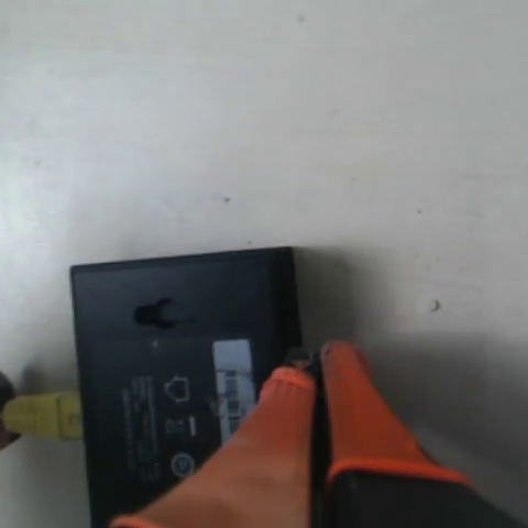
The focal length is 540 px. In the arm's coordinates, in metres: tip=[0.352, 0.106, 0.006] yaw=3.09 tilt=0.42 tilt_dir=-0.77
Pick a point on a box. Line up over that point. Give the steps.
Box: at (182, 363)
Where the gripper would land: (349, 354)
Offset right in the image ≈ -0.032 m
Offset up in the image ≈ 0.003 m
Image right, in the arm's axes = (cos(yaw), sin(yaw)) = (cos(3.09), sin(3.09)) = (-0.999, 0.052)
Image up, in the arm's axes = (-sin(yaw), cos(yaw)) = (-0.052, -0.999)
Move = offset right * image right + offset up * image up = -0.032 * (-0.999, 0.052) + 0.003 * (-0.052, -0.999) = (0.032, -0.005) m
New position = tip + move = (0.352, 0.106) + (0.032, -0.005) = (0.384, 0.101) m
Distance to move = sqrt(0.032^2 + (-0.005)^2) = 0.032 m
Already lined up (within 0.02 m)? 0.032 >= 0.02, so no
